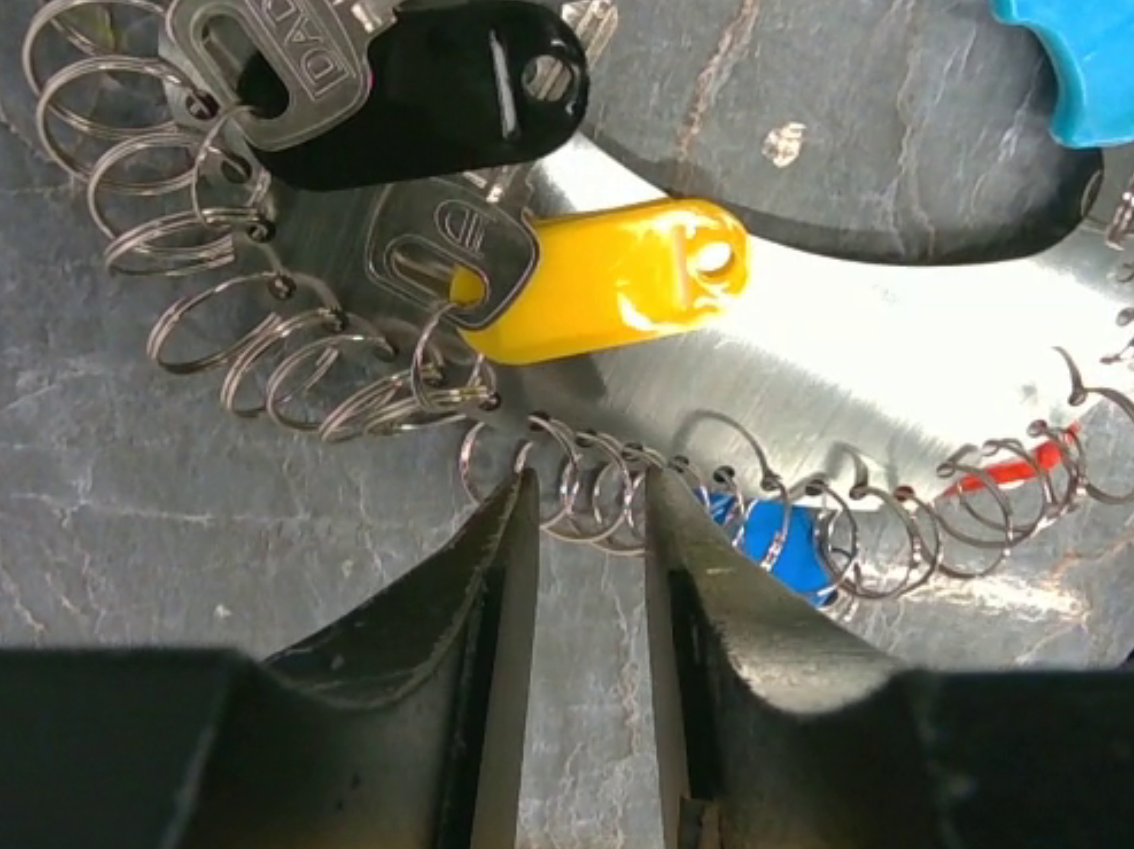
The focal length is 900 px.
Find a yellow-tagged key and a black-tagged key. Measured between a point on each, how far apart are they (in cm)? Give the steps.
Yellow-tagged key: pixel (643, 271), depth ≈ 14.2 cm
Black-tagged key: pixel (480, 81), depth ≈ 12.1 cm
Difference across the image ≈ 3.3 cm
Depth difference = 14.2 − 12.1 = 2.1 cm
Total distance = √(difference across the image² + depth difference²) = √(3.3² + 2.1²) = 3.9 cm
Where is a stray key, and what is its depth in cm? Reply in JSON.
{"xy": [313, 12], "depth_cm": 11.7}
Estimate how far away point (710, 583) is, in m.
0.10
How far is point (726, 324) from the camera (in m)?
0.16
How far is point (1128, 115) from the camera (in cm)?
14.2
